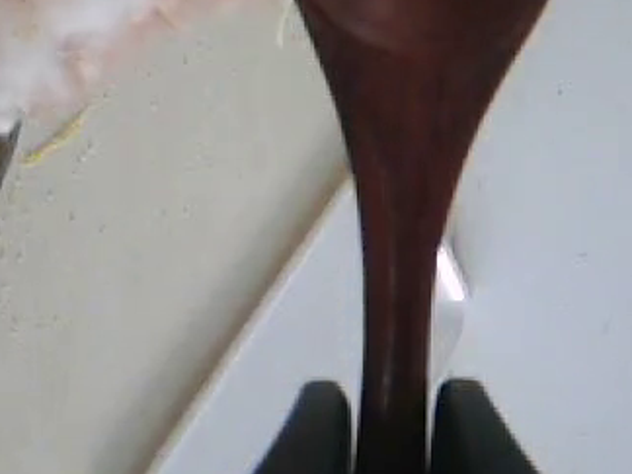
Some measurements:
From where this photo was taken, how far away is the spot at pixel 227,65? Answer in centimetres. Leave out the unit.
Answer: 41.1
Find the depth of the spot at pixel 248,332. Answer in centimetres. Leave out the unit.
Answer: 45.8
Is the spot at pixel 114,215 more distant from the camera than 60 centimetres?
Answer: no
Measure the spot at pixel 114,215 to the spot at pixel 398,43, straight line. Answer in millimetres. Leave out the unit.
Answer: 293
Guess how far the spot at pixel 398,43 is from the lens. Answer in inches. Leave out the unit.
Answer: 4.1
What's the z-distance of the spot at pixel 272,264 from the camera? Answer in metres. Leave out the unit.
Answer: 0.469
